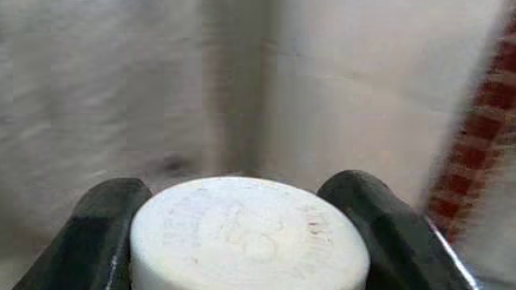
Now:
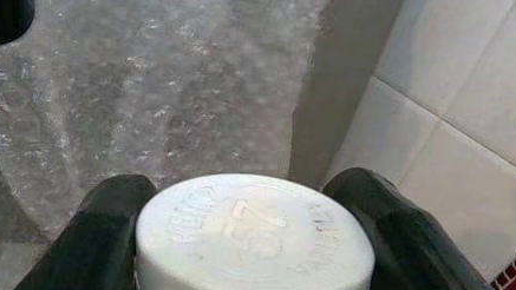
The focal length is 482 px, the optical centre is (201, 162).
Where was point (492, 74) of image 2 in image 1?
[377, 27]
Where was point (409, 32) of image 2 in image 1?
[301, 11]
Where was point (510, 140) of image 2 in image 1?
[408, 78]
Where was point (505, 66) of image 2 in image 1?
[384, 18]
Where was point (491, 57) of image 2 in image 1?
[371, 13]
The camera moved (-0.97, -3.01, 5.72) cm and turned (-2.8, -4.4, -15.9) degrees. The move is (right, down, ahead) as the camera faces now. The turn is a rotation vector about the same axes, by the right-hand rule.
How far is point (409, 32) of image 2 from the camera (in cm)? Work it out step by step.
Match in image 1: (301, 11)
Lens distortion: small
With the camera's turn undone = (301, 11) rotated by (2.8, 4.4, 15.9) degrees = (384, 21)
Shift in x = 384 - 409 = -25 px
Pixels from centre = 384 - 201 = 183 px
Depth = (focal length × move right - pixels from centre × move ahead) / shift = (482 × (-0.97) - 183 × 5.72) / (-25) = (-467.54 - 1046.76) / (-25) = -1514.3 / (-25) = 60.6 cm
